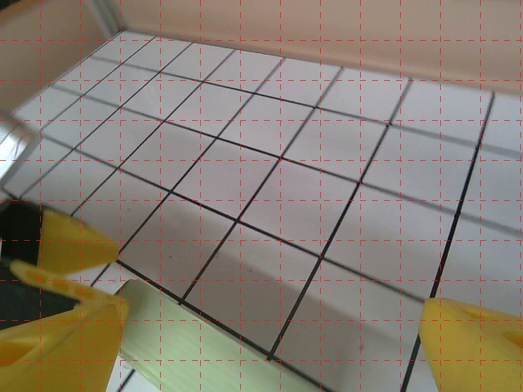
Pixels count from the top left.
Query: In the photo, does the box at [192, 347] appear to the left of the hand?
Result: yes
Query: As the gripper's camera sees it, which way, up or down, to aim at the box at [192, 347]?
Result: down
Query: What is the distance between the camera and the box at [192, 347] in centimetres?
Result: 18.5 centimeters
